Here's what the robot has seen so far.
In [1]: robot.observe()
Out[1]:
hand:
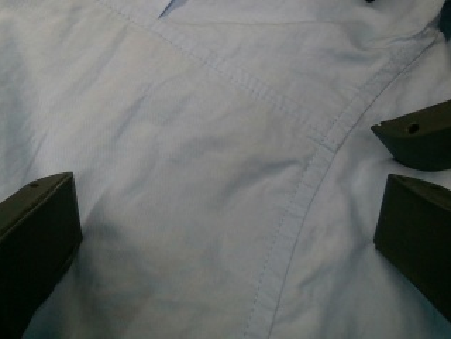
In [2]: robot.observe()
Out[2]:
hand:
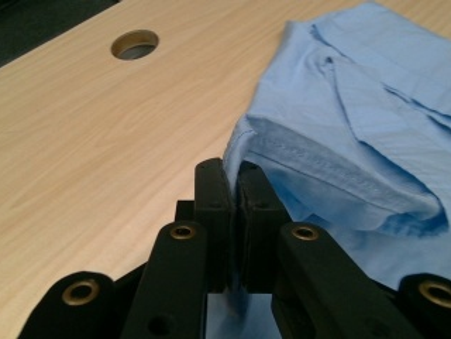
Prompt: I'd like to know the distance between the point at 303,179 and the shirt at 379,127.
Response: ~103mm.

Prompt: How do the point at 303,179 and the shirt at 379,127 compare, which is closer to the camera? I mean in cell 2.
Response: The point at 303,179.

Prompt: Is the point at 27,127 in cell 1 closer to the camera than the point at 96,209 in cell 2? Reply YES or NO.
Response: YES.

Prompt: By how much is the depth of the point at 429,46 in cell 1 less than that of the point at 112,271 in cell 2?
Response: 39mm.

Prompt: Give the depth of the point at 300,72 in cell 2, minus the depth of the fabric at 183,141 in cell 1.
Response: 151mm.

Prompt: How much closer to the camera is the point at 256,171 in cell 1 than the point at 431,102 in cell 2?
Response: 125mm.

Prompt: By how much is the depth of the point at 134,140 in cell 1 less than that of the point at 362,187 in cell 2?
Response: 47mm.

